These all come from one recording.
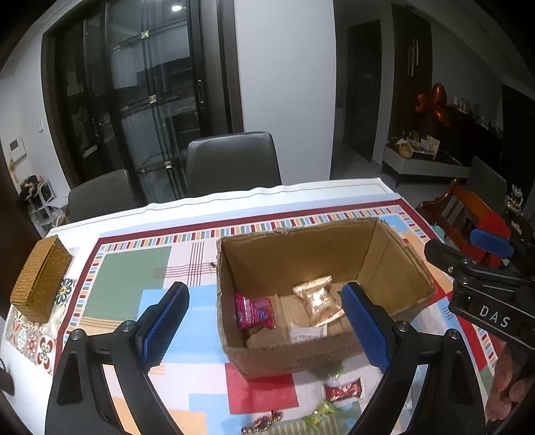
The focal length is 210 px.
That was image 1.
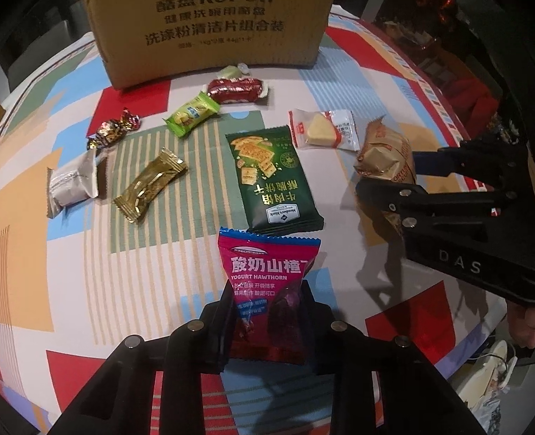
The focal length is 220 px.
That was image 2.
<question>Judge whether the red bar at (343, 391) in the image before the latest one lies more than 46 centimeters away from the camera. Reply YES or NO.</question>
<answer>NO</answer>
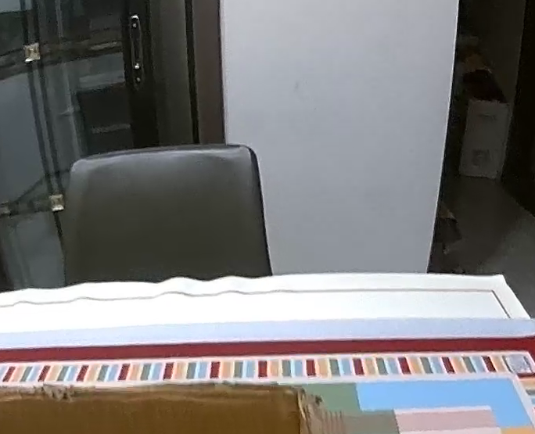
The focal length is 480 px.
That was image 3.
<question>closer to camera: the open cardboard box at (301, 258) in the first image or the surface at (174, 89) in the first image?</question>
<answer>Comparing how far the open cardboard box at (301, 258) in the first image and the surface at (174, 89) in the first image are from the camera, the nearer is the open cardboard box at (301, 258) in the first image.</answer>
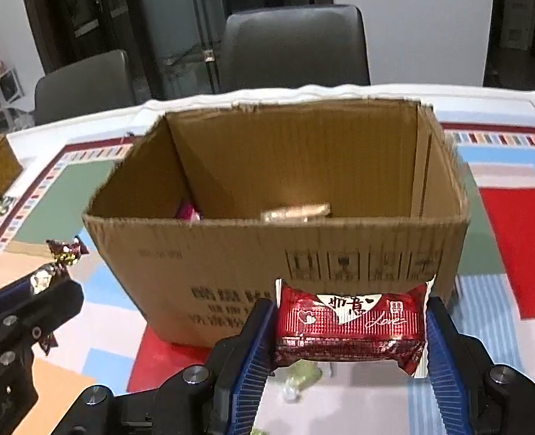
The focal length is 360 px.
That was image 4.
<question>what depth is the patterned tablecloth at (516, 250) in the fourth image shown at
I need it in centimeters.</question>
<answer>The depth of the patterned tablecloth at (516, 250) in the fourth image shown is 30.0 centimeters.</answer>
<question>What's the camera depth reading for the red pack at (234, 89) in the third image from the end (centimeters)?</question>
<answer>The estimated depth of the red pack at (234, 89) in the third image from the end from the camera is 16.4 centimeters.</answer>
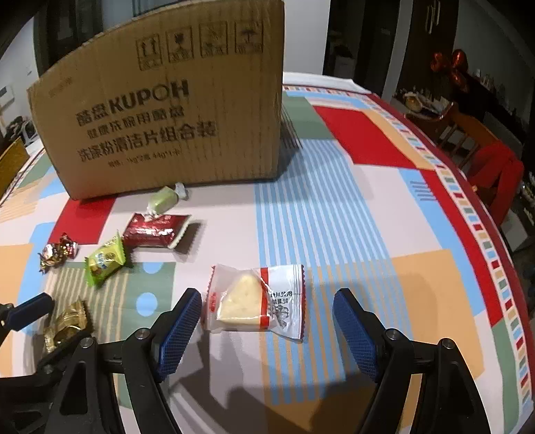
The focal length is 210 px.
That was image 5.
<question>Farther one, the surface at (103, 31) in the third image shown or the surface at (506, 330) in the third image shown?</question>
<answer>Between the surface at (103, 31) in the third image shown and the surface at (506, 330) in the third image shown, the one lying at greater depth is the surface at (103, 31) in the third image shown.</answer>
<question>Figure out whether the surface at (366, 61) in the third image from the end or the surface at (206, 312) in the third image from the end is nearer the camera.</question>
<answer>Of the surface at (206, 312) in the third image from the end and the surface at (366, 61) in the third image from the end, the lower depth value goes to the surface at (206, 312) in the third image from the end.</answer>
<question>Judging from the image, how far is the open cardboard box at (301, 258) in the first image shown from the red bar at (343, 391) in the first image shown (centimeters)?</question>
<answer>The distance separating the open cardboard box at (301, 258) in the first image shown and the red bar at (343, 391) in the first image shown is roughly 20.9 centimeters.</answer>
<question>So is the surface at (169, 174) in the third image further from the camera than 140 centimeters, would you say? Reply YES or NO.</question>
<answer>NO</answer>
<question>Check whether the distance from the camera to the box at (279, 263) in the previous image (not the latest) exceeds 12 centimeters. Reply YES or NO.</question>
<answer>YES</answer>
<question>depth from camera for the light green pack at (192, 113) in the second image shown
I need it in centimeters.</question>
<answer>The distance between the lens and the light green pack at (192, 113) in the second image shown is 15.2 centimeters.</answer>
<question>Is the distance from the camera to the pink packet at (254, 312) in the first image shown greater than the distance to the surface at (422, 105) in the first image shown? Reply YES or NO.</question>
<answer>NO</answer>
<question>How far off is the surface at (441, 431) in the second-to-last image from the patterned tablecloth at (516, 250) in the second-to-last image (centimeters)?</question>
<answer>The Euclidean distance from the patterned tablecloth at (516, 250) in the second-to-last image to the surface at (441, 431) in the second-to-last image measures 20.4 centimeters.</answer>
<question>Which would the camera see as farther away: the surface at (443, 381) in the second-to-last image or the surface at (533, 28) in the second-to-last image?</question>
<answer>Ranking the surface at (443, 381) in the second-to-last image and the surface at (533, 28) in the second-to-last image by depth, the farther comes out as the surface at (533, 28) in the second-to-last image.</answer>
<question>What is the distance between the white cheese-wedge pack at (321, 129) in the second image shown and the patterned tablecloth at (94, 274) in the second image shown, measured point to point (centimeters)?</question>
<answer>As the crow flies, the white cheese-wedge pack at (321, 129) in the second image shown to the patterned tablecloth at (94, 274) in the second image shown is 21.4 centimeters.</answer>
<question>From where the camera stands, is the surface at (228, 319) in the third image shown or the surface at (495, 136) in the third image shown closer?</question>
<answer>Out of the surface at (228, 319) in the third image shown and the surface at (495, 136) in the third image shown, closest to the camera is the surface at (228, 319) in the third image shown.</answer>
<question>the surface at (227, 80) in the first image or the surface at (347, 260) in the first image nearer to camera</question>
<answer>Of the surface at (227, 80) in the first image and the surface at (347, 260) in the first image, the shallower in depth is the surface at (347, 260) in the first image.</answer>
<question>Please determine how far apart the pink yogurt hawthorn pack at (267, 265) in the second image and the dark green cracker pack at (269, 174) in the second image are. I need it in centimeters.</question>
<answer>distance from the pink yogurt hawthorn pack at (267, 265) in the second image to the dark green cracker pack at (269, 174) in the second image is roughly 6.6 centimeters</answer>
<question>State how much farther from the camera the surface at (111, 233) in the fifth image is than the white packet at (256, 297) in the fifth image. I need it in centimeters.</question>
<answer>The surface at (111, 233) in the fifth image sits deeper in the scene than the white packet at (256, 297) in the fifth image, by 3.8 centimeters.</answer>
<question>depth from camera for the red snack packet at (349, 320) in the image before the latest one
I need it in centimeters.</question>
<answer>From where the picture was taken, the red snack packet at (349, 320) in the image before the latest one is about 10.3 centimeters away.</answer>
